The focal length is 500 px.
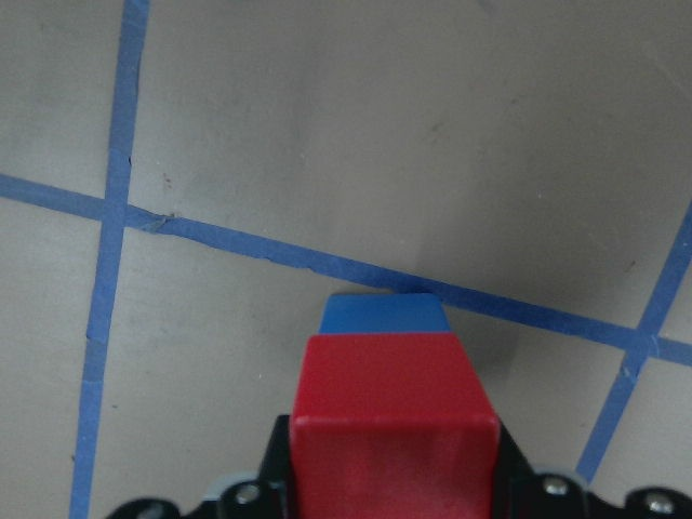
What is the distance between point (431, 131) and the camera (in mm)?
201

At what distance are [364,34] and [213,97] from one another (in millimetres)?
65

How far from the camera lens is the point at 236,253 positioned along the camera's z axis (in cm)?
21.9

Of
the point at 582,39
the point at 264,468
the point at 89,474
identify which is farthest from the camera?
the point at 89,474

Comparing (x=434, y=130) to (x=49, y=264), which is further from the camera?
(x=49, y=264)

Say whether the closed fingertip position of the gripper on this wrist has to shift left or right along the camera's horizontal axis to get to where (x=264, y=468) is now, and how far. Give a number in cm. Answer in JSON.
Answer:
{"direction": "left", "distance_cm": 3.2}

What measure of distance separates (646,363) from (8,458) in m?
0.312

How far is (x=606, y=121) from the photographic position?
0.197m

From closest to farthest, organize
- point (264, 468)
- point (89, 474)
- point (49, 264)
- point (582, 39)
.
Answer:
point (264, 468)
point (582, 39)
point (49, 264)
point (89, 474)

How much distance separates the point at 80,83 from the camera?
0.203 m

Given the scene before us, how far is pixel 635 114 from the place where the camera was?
196 millimetres

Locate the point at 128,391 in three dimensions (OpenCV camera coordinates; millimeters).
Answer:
(-105, 63, 240)

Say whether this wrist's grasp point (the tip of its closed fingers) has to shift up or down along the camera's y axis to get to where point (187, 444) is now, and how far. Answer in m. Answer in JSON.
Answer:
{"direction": "down", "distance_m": 0.033}

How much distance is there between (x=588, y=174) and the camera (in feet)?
0.666

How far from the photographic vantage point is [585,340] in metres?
0.222

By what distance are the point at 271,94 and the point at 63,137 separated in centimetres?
9.0

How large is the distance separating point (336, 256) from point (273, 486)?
11.6 cm

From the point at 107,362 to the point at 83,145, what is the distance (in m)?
0.100

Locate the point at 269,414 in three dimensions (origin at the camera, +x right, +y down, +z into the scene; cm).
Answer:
(-3.7, 7.4, 23.9)

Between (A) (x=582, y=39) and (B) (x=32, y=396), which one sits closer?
(A) (x=582, y=39)

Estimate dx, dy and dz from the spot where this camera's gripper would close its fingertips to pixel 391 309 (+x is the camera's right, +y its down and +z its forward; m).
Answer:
(0.006, -0.038, 0.039)

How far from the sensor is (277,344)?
229 millimetres

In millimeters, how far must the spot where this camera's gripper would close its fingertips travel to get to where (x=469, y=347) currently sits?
80

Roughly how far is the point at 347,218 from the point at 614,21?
0.414ft

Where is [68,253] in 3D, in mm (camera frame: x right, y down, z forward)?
(-124, -3, 222)

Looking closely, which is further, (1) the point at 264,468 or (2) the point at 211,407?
(2) the point at 211,407

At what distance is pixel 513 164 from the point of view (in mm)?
203
